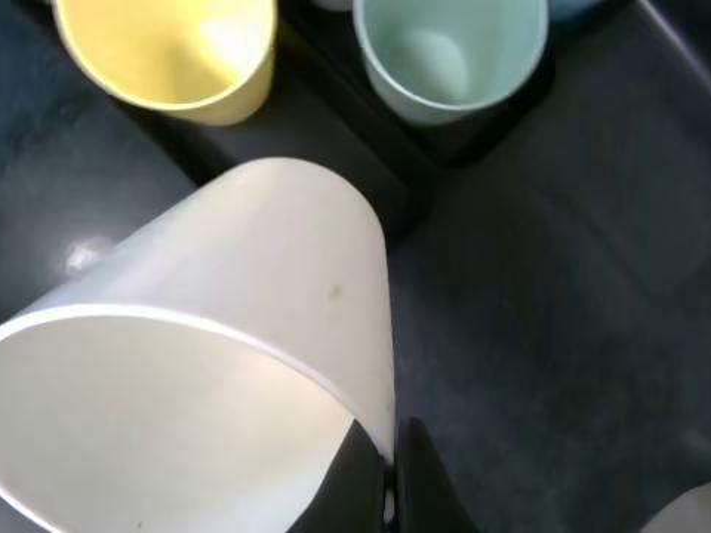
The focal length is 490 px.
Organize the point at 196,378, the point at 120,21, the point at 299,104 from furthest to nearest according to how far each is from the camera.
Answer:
the point at 299,104
the point at 120,21
the point at 196,378

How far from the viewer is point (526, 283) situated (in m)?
0.292

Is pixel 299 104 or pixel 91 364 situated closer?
pixel 91 364

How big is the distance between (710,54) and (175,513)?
353 millimetres

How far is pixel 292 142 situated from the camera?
27.9cm

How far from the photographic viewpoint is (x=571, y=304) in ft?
0.965

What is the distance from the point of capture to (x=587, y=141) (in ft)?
0.932

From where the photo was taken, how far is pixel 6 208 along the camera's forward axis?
280 mm

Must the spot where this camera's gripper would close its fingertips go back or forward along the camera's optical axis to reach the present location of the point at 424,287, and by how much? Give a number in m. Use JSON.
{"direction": "forward", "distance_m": 0.193}

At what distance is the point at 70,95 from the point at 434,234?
216 millimetres

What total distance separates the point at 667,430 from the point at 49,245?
1.310 feet

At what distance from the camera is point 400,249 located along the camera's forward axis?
28.8 cm

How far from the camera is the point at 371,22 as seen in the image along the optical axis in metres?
0.248

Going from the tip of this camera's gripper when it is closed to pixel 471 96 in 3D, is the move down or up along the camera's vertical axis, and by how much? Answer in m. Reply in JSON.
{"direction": "up", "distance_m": 0.125}

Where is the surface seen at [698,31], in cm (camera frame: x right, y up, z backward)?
(20.2, 13.9, -27.0)

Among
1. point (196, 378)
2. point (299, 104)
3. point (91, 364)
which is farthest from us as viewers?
point (299, 104)

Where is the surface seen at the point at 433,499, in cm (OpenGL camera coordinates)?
(1.1, -3.2, -6.5)

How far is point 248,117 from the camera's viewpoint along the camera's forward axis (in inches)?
10.90

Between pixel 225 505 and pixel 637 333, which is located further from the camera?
pixel 637 333

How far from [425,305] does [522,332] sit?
64mm

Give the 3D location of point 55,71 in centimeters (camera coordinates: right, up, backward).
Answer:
(-16.1, 10.5, -27.3)

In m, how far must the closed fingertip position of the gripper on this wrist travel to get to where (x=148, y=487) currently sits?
0.062

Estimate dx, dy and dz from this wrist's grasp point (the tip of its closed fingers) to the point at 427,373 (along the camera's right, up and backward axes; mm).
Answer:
(37, -36, -199)

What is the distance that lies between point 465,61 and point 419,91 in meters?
0.030

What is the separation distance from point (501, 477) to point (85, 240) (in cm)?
28.9

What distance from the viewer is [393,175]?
0.282 metres

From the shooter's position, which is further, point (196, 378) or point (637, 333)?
point (637, 333)
